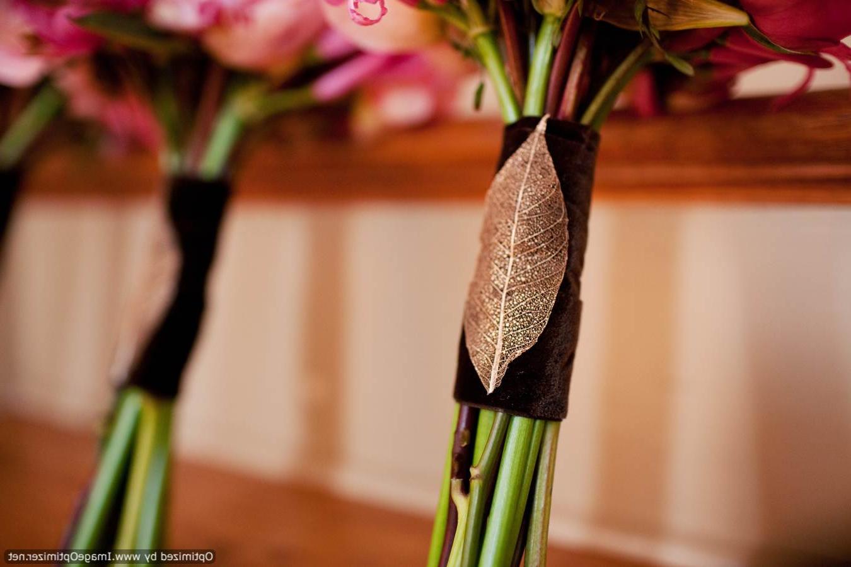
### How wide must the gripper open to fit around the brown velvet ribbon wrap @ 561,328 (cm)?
4.0

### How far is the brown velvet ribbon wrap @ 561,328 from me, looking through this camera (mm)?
271

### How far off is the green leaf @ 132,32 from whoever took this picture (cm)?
34.2

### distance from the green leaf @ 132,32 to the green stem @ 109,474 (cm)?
18.9

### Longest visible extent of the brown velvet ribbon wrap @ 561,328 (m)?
0.097

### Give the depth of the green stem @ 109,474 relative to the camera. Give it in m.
0.360

